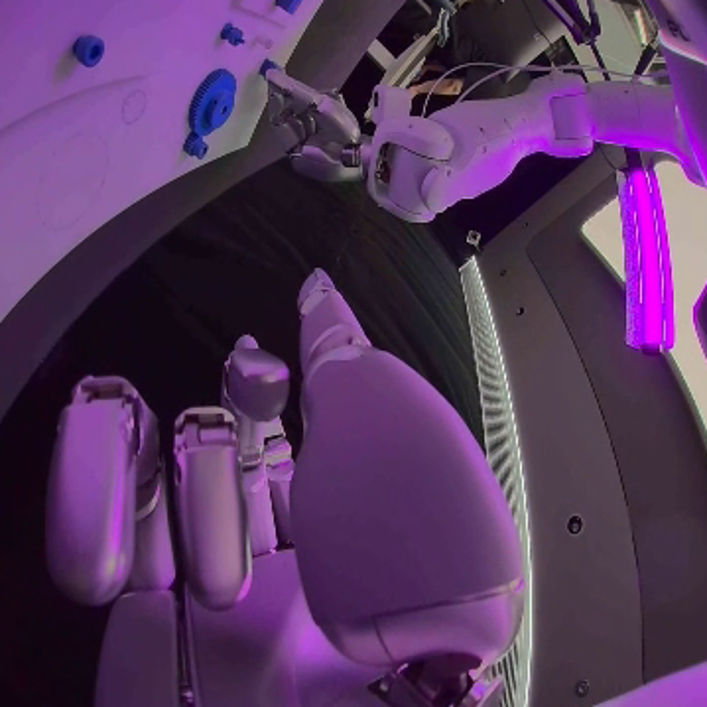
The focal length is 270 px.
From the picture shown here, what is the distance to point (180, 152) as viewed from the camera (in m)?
0.214

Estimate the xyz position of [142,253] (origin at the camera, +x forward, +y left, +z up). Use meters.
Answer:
(0.268, 0.267, 0.114)

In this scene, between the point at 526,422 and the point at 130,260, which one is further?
the point at 526,422

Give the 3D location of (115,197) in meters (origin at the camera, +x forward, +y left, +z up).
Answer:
(0.158, 0.199, 0.117)

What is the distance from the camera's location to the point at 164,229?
0.289m

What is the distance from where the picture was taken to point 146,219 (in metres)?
0.236

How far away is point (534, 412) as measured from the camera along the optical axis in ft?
4.948

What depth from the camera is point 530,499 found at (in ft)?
4.012

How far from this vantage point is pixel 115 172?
0.463ft

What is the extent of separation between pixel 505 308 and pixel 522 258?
55.9 cm

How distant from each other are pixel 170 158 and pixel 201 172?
0.332 feet

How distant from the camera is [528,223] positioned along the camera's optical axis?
2593mm

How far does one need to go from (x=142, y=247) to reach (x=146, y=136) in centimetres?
14.5

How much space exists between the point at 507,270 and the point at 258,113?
2.829 meters

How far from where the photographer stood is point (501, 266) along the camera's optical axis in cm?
263.0

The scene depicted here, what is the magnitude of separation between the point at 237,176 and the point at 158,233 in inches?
7.96

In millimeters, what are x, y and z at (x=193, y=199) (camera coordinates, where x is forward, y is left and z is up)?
(324, 226, 188)

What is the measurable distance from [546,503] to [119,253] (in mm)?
1758

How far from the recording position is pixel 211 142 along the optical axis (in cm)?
26.1
